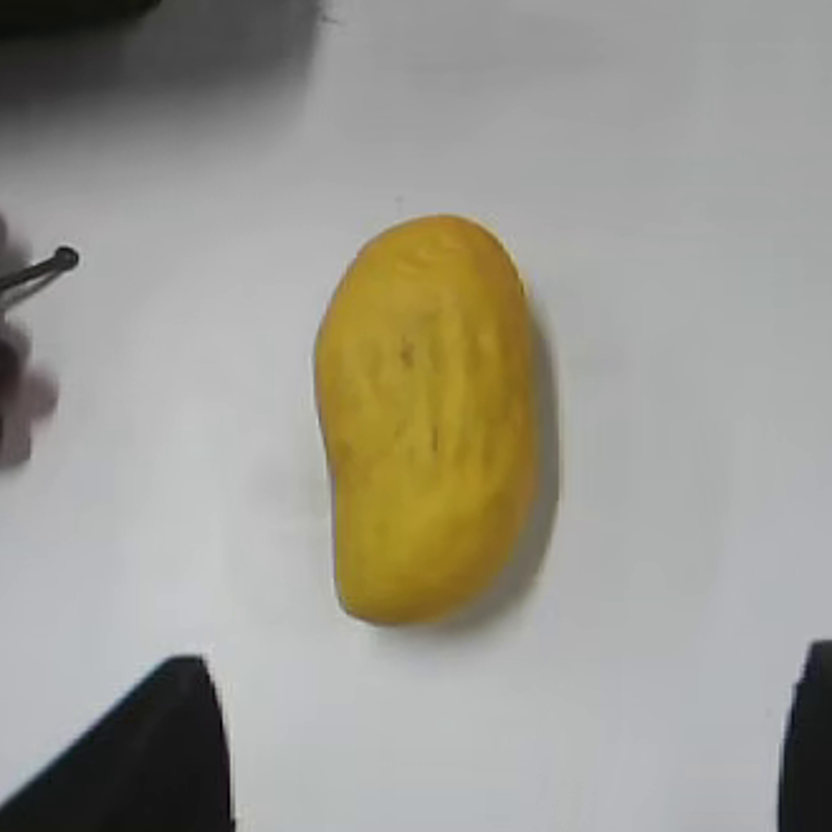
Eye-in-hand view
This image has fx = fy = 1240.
the orange-yellow oblong fruit left or right of hand - Left.
approach-axis distance from fingertips to the orange-yellow oblong fruit - 20.3 centimetres.
